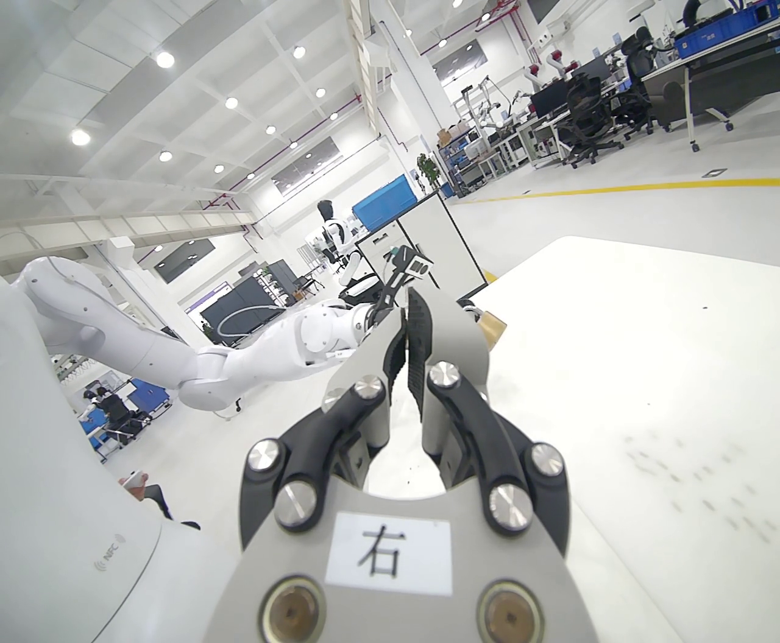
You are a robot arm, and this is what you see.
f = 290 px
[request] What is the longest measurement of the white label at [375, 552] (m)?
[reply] 0.022m.
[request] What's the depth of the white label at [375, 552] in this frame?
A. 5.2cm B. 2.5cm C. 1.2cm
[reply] A
